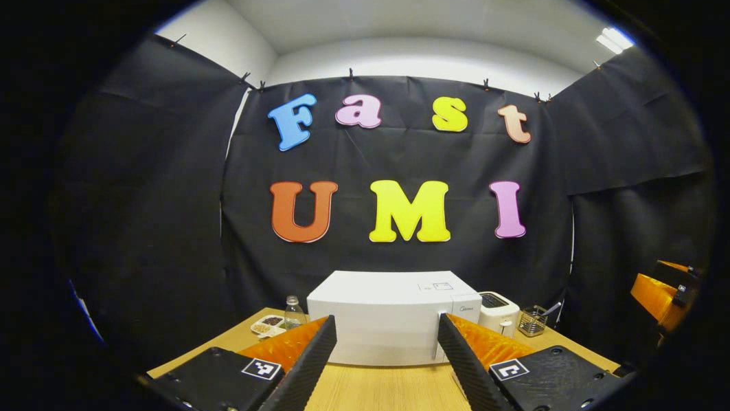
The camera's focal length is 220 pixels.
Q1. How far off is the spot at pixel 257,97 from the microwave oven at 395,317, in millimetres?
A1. 1335 mm.

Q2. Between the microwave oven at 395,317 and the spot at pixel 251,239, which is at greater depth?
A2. The spot at pixel 251,239.

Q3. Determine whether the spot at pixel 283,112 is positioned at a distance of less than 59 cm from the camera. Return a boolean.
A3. False

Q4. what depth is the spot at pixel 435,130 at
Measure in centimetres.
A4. 96.4 cm.

